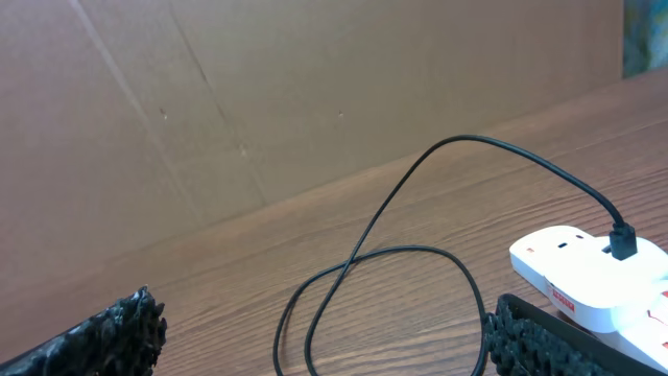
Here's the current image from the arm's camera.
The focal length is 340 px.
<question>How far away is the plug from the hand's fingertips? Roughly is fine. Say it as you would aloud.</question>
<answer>Twenty-two centimetres</answer>
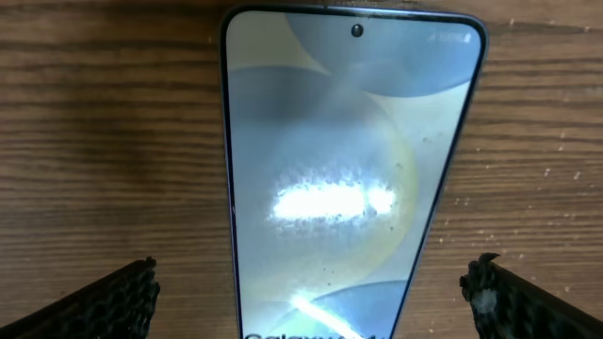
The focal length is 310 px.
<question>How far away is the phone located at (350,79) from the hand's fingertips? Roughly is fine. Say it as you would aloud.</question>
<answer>Six centimetres</answer>
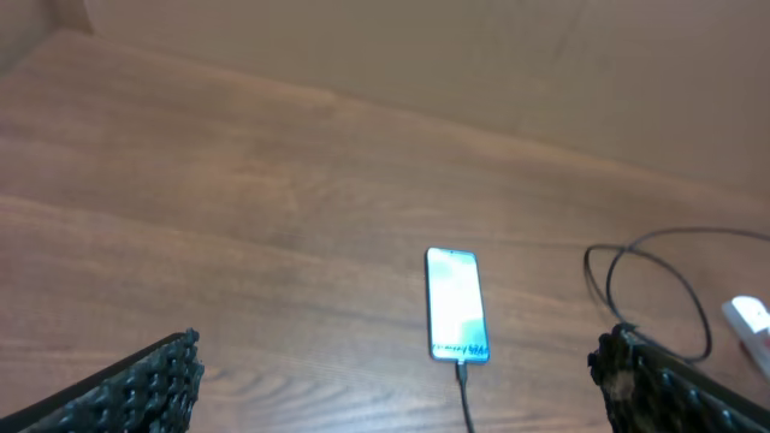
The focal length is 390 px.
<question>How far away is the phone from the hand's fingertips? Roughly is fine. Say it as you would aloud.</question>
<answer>Forty-four centimetres</answer>
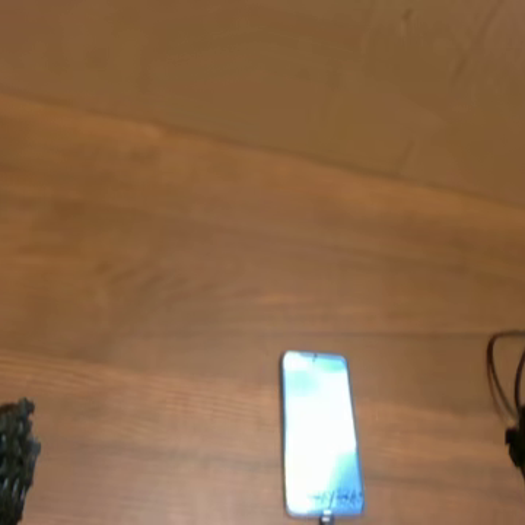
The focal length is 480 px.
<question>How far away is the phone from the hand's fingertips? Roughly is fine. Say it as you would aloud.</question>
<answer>Forty-one centimetres</answer>
